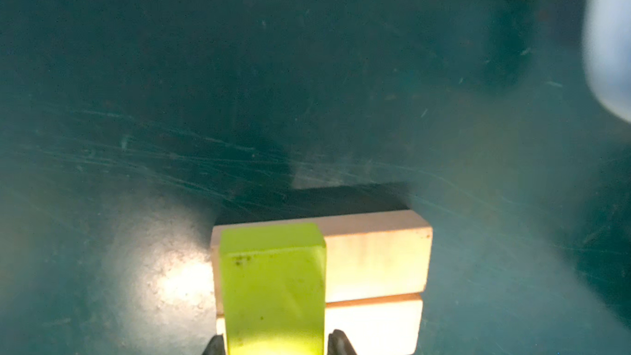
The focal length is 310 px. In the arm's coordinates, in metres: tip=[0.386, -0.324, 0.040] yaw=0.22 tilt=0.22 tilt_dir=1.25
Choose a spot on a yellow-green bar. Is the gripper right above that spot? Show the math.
Yellow-green bar: at (272, 295)
Spot straight below the gripper: (272, 350)
Gap right in the image ≈ 0.000 m
Gap up in the image ≈ 0.022 m
Image right, in the arm's axes = (cos(yaw), sin(yaw)) = (cos(0.22), sin(0.22)) = (0.976, 0.218)
Image up, in the arm's axes = (-sin(yaw), cos(yaw)) = (-0.218, 0.976)
Move = gap right * image right + gap up * image up = 0.000 * (0.976, 0.218) + 0.022 * (-0.218, 0.976) = (-0.005, 0.021) m
Goal = tip + move = (0.386, -0.324) + (-0.005, 0.021) = (0.381, -0.303) m
Distance to move = sqrt((-0.005)^2 + 0.021^2) = 0.022 m
Lined up (within 0.02 m)? 0.022 >= 0.02, so no
